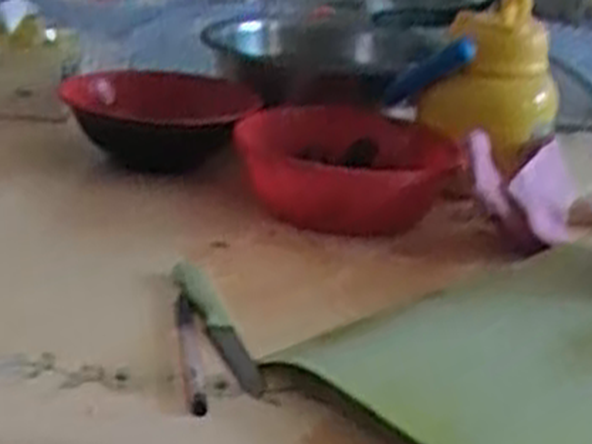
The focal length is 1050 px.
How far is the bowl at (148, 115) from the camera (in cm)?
91.4
